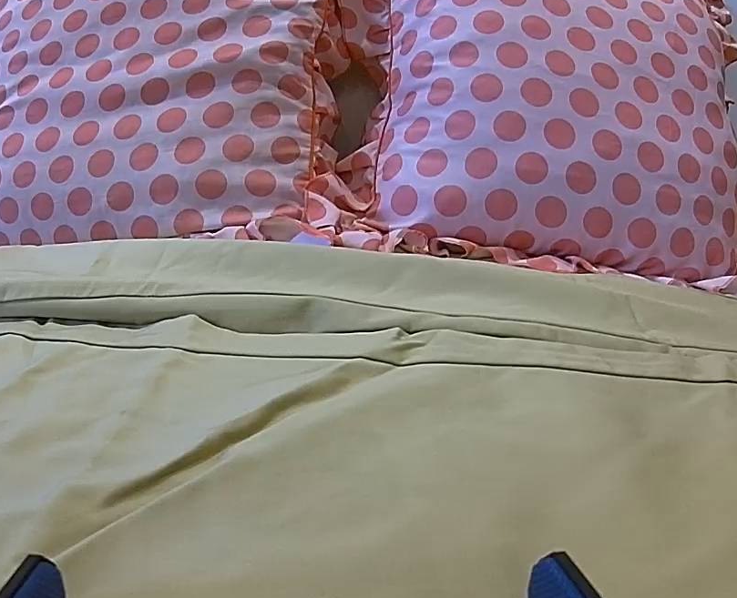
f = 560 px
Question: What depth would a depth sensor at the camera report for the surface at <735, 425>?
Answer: 18.5 centimeters

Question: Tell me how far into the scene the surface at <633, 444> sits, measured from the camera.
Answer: 17.4 centimeters

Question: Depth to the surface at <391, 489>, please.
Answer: 14.6 centimeters

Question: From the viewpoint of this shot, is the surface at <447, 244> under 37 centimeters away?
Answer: No

